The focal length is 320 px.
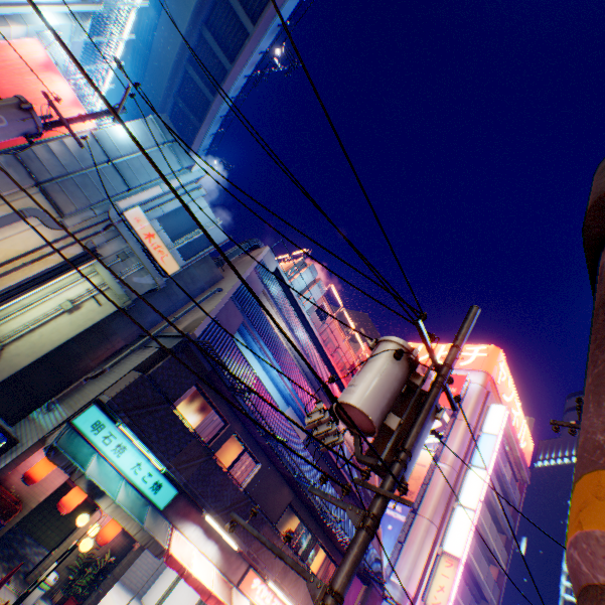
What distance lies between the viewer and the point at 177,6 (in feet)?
73.9

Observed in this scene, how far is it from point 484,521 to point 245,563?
24938mm

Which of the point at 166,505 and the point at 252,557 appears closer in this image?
the point at 166,505

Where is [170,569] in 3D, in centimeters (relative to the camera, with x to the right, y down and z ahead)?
(-678, 1376, 1664)

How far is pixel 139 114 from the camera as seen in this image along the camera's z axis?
3199 centimetres

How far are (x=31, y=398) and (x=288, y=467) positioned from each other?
33.9 ft

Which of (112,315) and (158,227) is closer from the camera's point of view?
(158,227)

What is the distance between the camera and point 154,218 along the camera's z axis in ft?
43.8

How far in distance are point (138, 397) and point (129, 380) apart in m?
0.67

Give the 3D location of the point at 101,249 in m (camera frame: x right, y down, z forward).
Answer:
(-7.49, -1.98, 12.21)

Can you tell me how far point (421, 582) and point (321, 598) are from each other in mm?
23447

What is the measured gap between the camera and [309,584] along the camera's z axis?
3.90m

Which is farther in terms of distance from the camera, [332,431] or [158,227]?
[158,227]

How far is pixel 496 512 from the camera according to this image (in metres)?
30.7

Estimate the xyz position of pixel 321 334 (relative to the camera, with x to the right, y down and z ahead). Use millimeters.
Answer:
(1518, 2554, 25230)

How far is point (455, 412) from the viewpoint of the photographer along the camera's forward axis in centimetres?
2904

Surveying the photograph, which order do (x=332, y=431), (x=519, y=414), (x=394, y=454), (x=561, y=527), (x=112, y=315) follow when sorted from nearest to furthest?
1. (x=394, y=454)
2. (x=332, y=431)
3. (x=112, y=315)
4. (x=519, y=414)
5. (x=561, y=527)

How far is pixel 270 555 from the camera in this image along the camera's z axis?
1258 cm

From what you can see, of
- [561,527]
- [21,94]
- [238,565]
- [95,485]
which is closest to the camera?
[95,485]

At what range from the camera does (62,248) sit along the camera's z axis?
444 inches

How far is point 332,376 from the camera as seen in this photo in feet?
20.6

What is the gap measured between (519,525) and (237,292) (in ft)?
265

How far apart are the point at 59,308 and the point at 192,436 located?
248 inches
